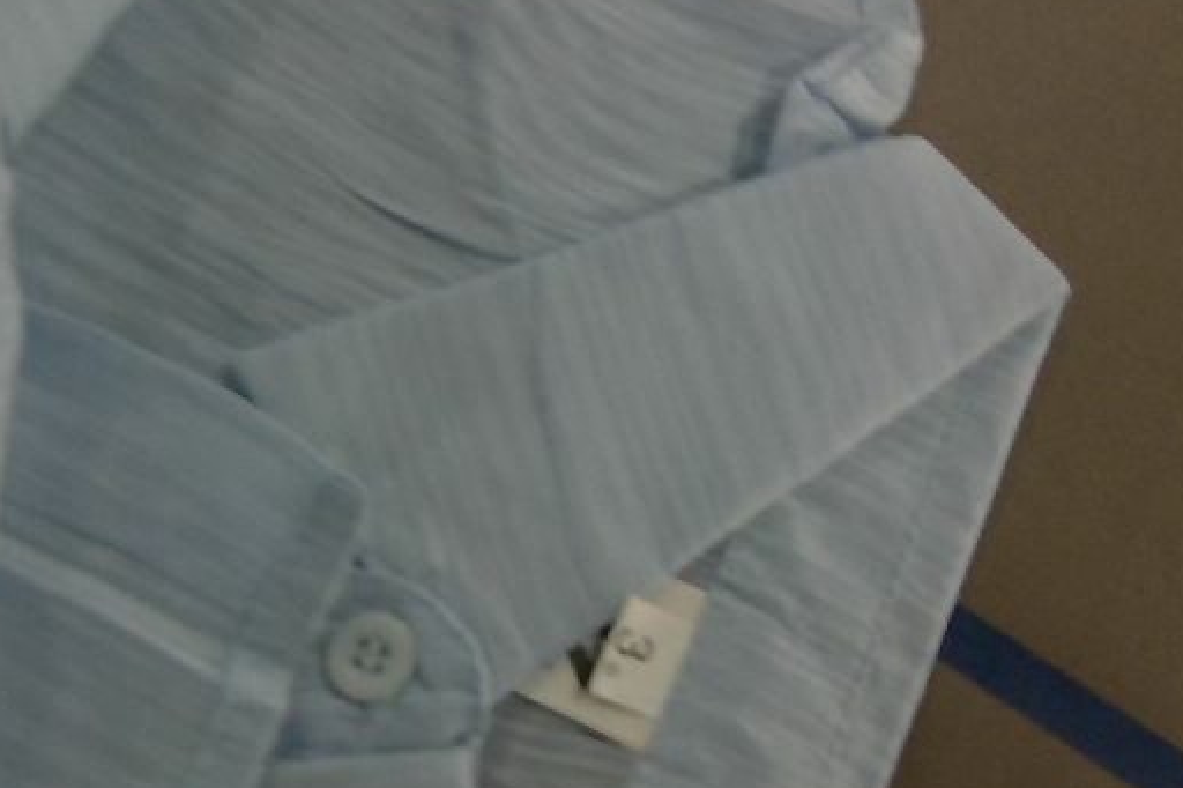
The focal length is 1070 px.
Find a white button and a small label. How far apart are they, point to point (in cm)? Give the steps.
White button: at (370, 652), depth: about 14.7 cm
Small label: at (613, 689), depth: about 15.5 cm
Gap across the image: about 3.5 cm
Depth gap = 15.5 - 14.7 = 0.8 cm
Total distance = sqrt(gap across the image^2 + depth gap^2) = sqrt(3.5^2 + 0.8^2) = 3.6 cm
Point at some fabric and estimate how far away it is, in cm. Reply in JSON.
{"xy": [299, 227], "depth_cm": 15.4}
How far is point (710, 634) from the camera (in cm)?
16.1
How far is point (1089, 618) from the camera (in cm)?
18.0
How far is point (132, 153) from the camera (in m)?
0.150
